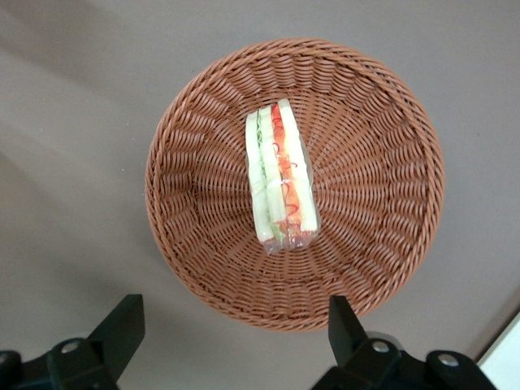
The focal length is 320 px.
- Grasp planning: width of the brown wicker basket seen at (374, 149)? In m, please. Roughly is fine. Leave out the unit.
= 0.29
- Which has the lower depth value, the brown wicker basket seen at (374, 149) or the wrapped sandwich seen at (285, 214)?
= wrapped sandwich
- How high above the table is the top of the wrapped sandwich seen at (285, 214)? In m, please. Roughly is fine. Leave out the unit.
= 0.13
